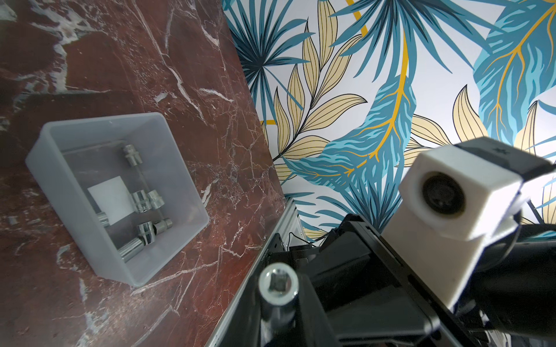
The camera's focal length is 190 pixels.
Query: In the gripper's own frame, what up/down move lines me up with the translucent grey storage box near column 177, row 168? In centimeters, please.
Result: Down: 2.1 centimeters
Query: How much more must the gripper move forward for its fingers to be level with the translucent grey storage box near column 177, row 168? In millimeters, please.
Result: About 166 millimeters
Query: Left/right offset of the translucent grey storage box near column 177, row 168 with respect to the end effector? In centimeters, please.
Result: Left: 13.0 centimeters
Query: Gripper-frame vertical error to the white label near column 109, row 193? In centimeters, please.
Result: Down: 3.6 centimeters
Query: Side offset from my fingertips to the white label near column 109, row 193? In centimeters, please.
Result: Left: 19.7 centimeters
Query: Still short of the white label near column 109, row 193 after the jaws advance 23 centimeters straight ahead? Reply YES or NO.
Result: NO
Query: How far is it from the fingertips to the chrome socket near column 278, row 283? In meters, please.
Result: About 0.014 meters
